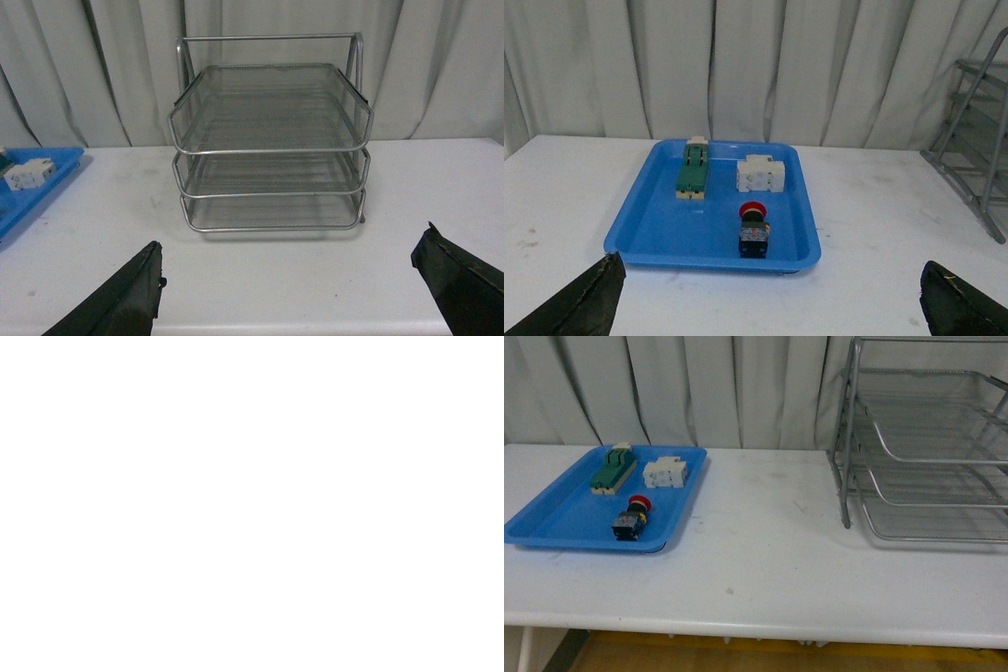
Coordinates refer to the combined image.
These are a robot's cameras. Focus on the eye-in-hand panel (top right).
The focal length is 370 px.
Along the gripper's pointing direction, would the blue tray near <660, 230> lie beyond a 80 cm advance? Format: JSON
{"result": false}
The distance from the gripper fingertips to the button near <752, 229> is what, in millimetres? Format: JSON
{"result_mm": 375}
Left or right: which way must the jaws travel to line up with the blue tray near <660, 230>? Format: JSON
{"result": "left"}
